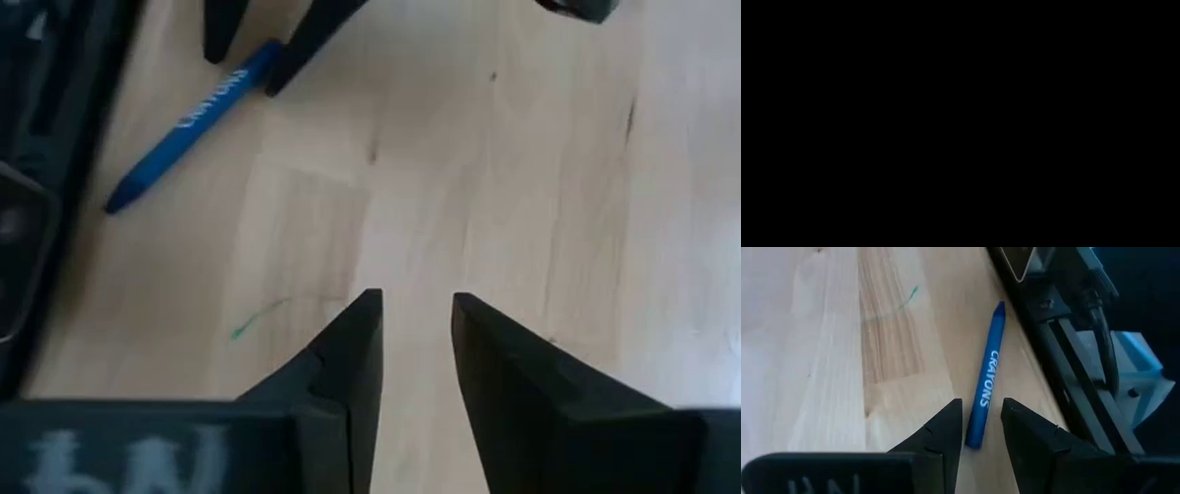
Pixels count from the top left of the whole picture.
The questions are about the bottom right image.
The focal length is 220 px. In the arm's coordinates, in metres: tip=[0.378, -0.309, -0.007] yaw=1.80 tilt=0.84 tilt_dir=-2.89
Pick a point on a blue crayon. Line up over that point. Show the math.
Blue crayon: pixel (987, 380)
Going straight down, the gripper lands at: (982, 411)
Gap right in the image ≈ 0.003 m
Gap up in the image ≈ 0.016 m
Image right, in the arm's axes = (cos(yaw), sin(yaw)) = (cos(1.80), sin(1.80)) = (-0.227, 0.974)
Image up, in the arm's axes = (-sin(yaw), cos(yaw)) = (-0.974, -0.227)
Move = gap right · image right + gap up · image up = 0.003 · (-0.227, 0.974) + 0.016 · (-0.974, -0.227) = (-0.016, -0.001) m
Goal = tip + move = (0.378, -0.309) + (-0.016, -0.001) = (0.362, -0.310) m
Length of the move = √((-0.016)² + (-0.001)²) = 0.016 m
Lined up before the move (within 0.02 m)? 0.016 < 0.02, so yes
